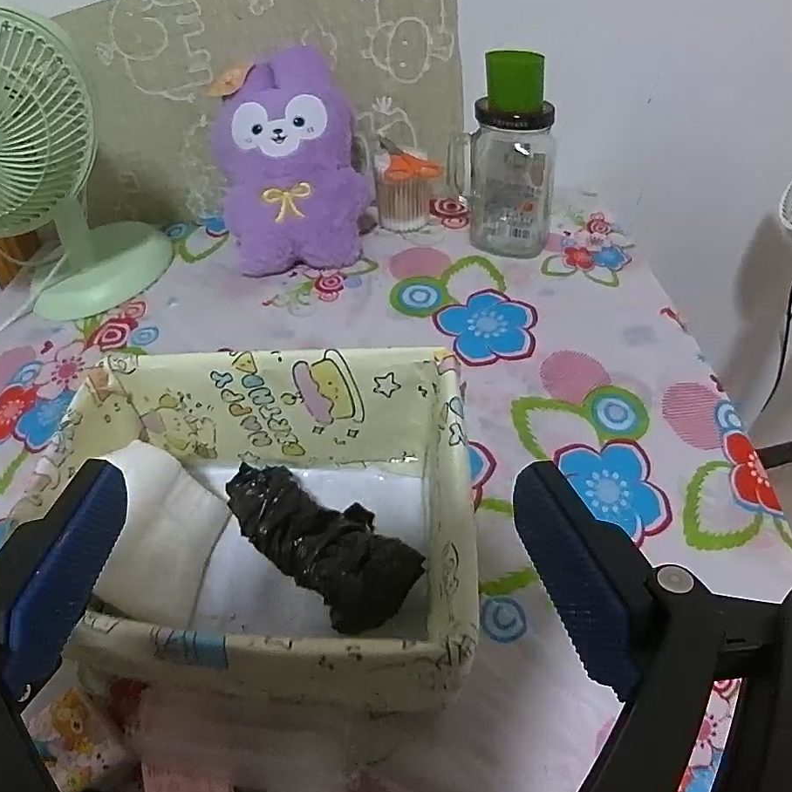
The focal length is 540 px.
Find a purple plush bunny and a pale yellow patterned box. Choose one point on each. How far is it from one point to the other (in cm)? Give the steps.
Purple plush bunny: pixel (281, 134), depth ≈ 47.0 cm
Pale yellow patterned box: pixel (262, 406), depth ≈ 28.6 cm
Gap across the image ≈ 21.6 cm
Depth gap = 47.0 - 28.6 = 18.4 cm
Straight-line distance = √(gap across the image² + depth gap²) = √(21.6² + 18.4²) = 28.4 cm
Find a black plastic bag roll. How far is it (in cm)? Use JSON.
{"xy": [364, 571], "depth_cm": 22.1}
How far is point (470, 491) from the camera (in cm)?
19.4
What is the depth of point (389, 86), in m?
0.53
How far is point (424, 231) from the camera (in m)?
0.54
